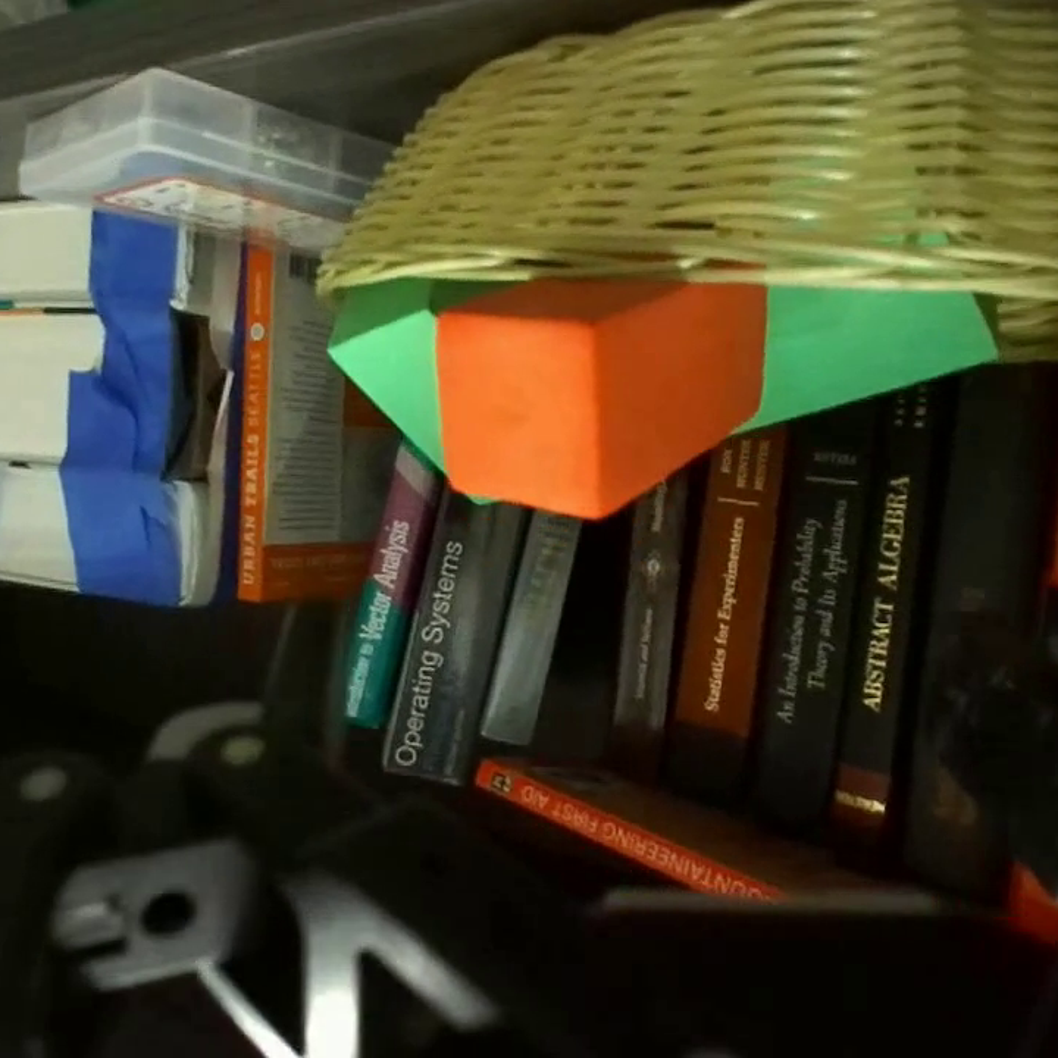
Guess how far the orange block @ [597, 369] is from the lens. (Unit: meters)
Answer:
0.187
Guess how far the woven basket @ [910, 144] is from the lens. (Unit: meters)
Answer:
0.202
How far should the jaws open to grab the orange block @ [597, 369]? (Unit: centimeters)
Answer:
4.6
